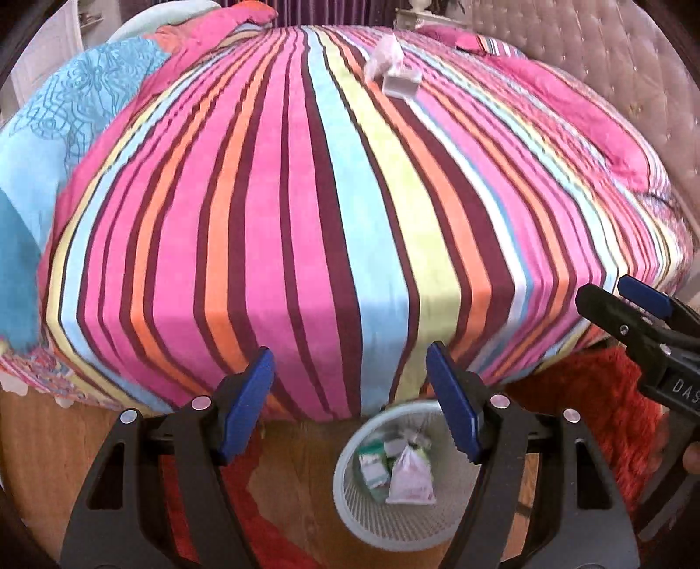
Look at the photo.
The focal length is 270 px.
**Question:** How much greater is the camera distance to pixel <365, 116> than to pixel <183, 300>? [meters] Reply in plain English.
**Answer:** Roughly 0.10 metres farther from the camera.

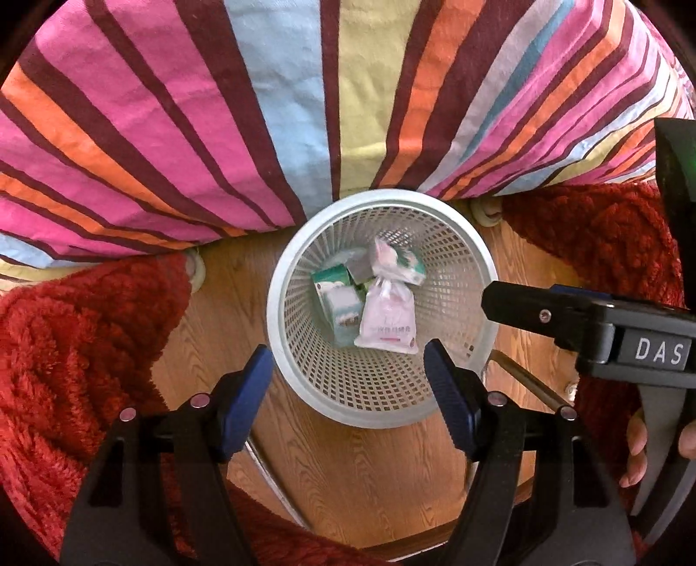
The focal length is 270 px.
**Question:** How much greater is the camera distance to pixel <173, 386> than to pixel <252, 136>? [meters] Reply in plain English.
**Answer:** Roughly 0.33 metres farther from the camera.

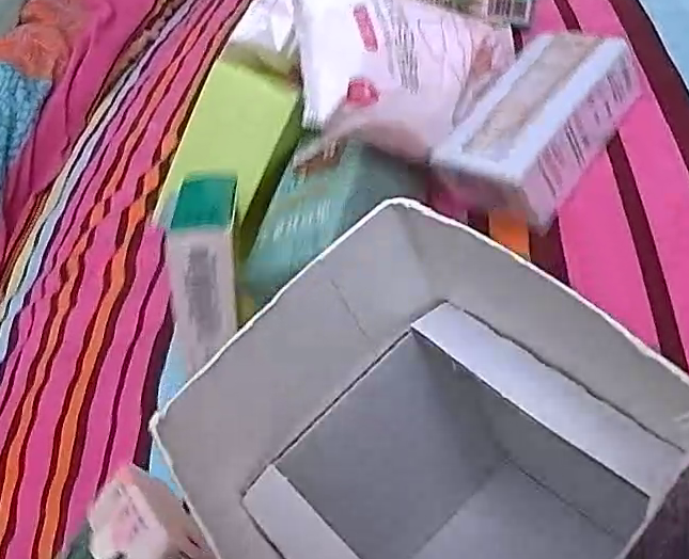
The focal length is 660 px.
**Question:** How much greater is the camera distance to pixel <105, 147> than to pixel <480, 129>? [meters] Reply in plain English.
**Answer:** Roughly 0.37 metres farther from the camera.

